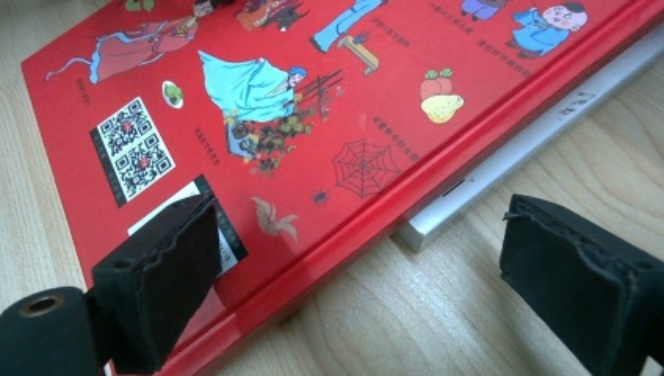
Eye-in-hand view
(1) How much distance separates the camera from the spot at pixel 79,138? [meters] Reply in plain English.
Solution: The estimated depth of the spot at pixel 79,138 from the camera is 0.120 meters.
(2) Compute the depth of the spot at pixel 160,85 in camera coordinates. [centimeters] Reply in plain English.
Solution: The range from the camera to the spot at pixel 160,85 is 12.0 centimeters.
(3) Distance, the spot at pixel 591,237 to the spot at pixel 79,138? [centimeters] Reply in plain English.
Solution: Straight-line distance, the spot at pixel 591,237 to the spot at pixel 79,138: 15.2 centimeters.
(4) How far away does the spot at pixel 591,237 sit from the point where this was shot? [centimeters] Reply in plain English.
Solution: In this image, the depth of the spot at pixel 591,237 is roughly 6.4 centimeters.
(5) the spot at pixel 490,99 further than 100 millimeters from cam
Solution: no
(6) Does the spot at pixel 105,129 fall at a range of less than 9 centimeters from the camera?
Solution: no
